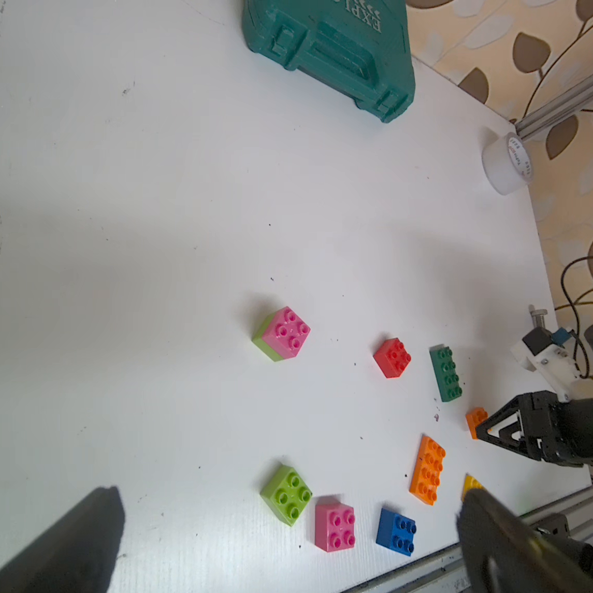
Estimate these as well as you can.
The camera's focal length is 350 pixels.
**Question:** If the pink brick at (335, 516) is going to bump into the small orange brick at (428, 469) by moving sideways, it has to move which way in the picture, left or right?
**Answer:** right

**Question:** To move the small orange brick at (428, 469) closer to the middle of the picture, which way would it have to go, right or left?
**Answer:** left

